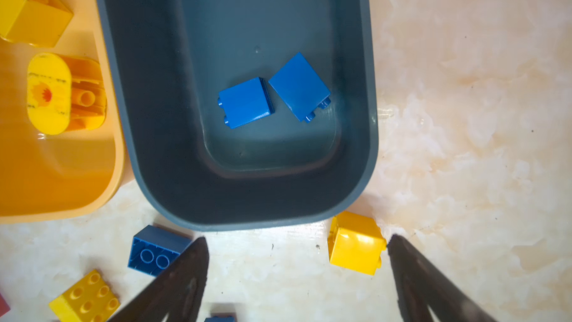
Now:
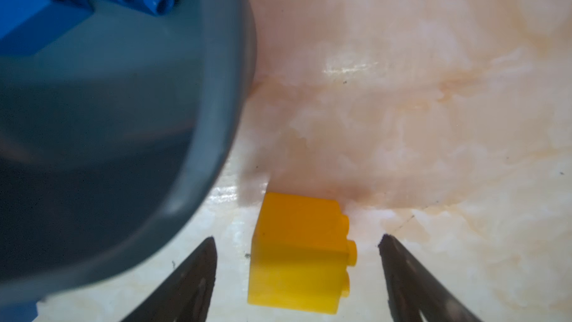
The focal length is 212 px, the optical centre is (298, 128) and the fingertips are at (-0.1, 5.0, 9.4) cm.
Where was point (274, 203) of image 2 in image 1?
[342, 214]
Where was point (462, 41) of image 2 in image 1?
[440, 145]
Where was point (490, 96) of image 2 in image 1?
[455, 173]
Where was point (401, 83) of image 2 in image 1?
[410, 161]
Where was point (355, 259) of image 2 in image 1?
[386, 246]
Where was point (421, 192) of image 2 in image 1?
[420, 219]
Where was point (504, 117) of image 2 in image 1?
[463, 184]
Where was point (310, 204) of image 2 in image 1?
[360, 217]
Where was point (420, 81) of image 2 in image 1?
[420, 161]
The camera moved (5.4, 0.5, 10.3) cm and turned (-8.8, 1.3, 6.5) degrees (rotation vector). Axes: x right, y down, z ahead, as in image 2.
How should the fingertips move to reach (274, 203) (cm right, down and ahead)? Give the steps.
In image 1: (342, 214)
Lens distortion: small
With the camera's turn undone = (342, 214) rotated by (8.8, -1.3, -6.5) degrees = (342, 173)
Disparity in x = 342 - 274 = 68 px
Pixels from centre = 342 - 298 = 44 px
Depth = (focal length * move right - pixels from centre * move ahead) / disparity = (212 * 5.4 - 44 * 10.3) / 68 = (1144.8 - 453.2) / 68 = 691.6 / 68 = 10.2 cm
Right of the camera ~ -1.1 cm
Down from the camera ~ 3.3 cm
Offset = (right, down, depth) - fingertips = (-1.1, 3.3, 10.2) - (-0.1, 5.0, 9.4) = (-1.0, -1.7, 0.8) cm
Between the fingers? maybe
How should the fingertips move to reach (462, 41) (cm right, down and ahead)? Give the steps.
In image 1: (440, 145)
Lens distortion: small, but non-square pixels can throw off triangulation
Depth ~ 9.0 cm
Right of the camera ~ 7.0 cm
Down from the camera ~ -3.5 cm
Offset = (right, down, depth) - fingertips = (7.0, -3.5, 9.0) - (-0.1, 5.0, 9.4) = (7.1, -8.5, -0.4) cm
Between the fingers? no
